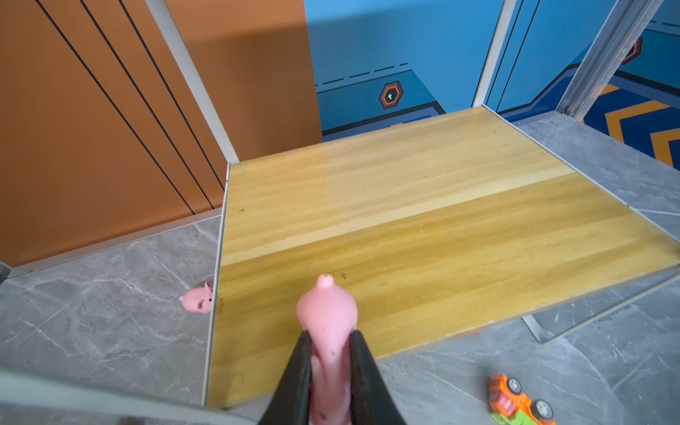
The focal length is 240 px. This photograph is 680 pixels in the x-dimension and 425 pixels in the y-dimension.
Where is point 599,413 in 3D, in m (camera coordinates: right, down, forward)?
(0.247, 0.177, 0.220)

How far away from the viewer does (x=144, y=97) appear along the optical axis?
0.324 m

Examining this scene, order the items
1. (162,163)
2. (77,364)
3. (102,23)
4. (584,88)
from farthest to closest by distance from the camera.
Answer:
(584,88)
(162,163)
(77,364)
(102,23)

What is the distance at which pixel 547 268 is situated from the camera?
0.145m

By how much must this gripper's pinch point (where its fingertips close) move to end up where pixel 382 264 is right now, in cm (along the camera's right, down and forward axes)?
(3.5, -1.6, 6.4)

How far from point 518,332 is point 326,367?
0.969 feet

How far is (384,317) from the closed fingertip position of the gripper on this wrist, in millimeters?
53

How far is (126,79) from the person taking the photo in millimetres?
306

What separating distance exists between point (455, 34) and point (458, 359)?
446mm

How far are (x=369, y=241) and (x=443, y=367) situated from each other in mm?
185

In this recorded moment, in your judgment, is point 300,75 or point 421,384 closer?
point 421,384

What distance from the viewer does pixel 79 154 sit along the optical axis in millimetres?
345

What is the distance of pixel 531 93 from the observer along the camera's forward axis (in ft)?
1.720

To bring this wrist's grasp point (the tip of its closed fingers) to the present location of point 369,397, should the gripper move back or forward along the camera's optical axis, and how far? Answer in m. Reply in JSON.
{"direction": "back", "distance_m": 0.032}

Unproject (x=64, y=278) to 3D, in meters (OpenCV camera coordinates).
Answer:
(-0.424, 0.105, 0.377)

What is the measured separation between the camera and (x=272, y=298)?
15.1cm

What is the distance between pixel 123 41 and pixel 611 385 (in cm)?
62.5

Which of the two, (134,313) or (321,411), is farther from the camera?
(134,313)

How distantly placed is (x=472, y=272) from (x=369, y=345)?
0.077 metres

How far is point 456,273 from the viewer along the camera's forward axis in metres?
0.149

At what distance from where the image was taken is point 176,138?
14.57 inches

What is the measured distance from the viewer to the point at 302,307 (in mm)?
95

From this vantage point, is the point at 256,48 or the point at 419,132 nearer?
the point at 419,132

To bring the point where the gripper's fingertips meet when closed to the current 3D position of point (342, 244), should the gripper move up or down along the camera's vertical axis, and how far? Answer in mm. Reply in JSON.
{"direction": "up", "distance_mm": 27}

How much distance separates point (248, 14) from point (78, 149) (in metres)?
0.302

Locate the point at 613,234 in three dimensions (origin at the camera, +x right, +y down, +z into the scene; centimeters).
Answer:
(18.3, 1.6, 15.5)

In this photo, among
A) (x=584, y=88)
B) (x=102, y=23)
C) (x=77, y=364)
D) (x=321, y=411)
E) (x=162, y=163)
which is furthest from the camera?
(x=584, y=88)
